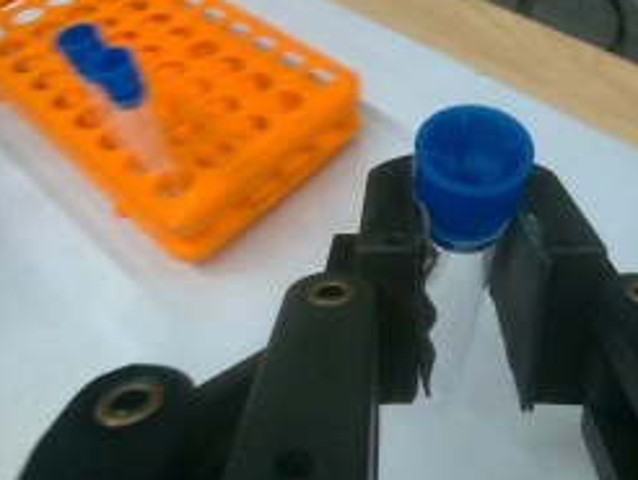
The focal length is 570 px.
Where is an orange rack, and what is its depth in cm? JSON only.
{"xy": [250, 99], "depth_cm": 28.4}
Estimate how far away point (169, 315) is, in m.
0.26
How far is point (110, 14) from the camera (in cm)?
33.6
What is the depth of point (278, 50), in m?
0.31
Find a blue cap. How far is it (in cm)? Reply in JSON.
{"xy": [110, 66], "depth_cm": 20.4}
